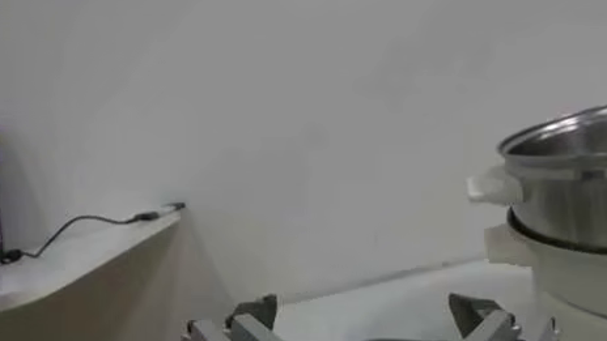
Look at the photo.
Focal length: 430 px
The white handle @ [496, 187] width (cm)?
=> around 4.8 centimetres
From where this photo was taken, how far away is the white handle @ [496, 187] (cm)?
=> around 37.9 centimetres
